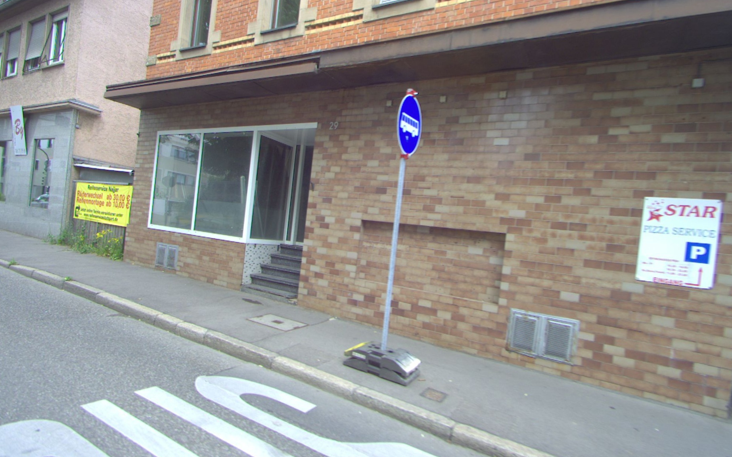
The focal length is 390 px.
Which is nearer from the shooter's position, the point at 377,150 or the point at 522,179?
the point at 522,179

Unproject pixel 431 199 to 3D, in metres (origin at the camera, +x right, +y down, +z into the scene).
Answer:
(0.94, -0.40, 5.62)

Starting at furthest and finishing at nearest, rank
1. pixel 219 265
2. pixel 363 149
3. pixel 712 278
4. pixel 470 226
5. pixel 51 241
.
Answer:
1. pixel 51 241
2. pixel 219 265
3. pixel 363 149
4. pixel 470 226
5. pixel 712 278

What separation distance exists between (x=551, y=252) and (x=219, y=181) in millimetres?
9162

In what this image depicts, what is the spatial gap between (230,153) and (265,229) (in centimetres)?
407

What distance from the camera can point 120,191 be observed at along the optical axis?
9933mm

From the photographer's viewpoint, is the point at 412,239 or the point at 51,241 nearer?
the point at 412,239

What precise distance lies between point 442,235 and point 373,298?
1.40m

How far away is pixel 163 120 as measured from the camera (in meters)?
9.04

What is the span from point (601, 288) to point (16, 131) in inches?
658

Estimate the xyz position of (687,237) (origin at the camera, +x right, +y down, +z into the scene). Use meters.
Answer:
(3.44, 0.09, 4.23)

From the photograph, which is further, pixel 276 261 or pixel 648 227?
pixel 276 261

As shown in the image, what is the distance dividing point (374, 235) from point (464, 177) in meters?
1.66

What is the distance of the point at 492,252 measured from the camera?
5.33m

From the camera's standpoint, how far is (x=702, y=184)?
13.8 ft

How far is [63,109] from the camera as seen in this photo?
11542 millimetres

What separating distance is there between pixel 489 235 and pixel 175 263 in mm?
6627

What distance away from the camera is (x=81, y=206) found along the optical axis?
36.2 feet

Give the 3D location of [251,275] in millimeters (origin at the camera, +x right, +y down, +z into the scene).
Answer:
(-2247, 886, 7626)

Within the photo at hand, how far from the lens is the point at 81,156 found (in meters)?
11.5

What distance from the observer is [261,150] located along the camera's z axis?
7.63 m

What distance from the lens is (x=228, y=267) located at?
7.65 meters

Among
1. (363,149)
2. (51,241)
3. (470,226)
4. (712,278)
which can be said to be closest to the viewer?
(712,278)
